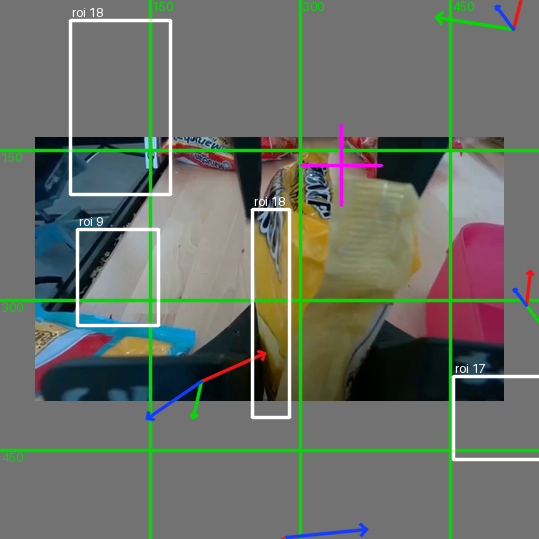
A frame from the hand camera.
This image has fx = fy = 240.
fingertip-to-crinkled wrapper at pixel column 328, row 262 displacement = 0.1 inches right; 1.5 inches up; 1.9 inches back
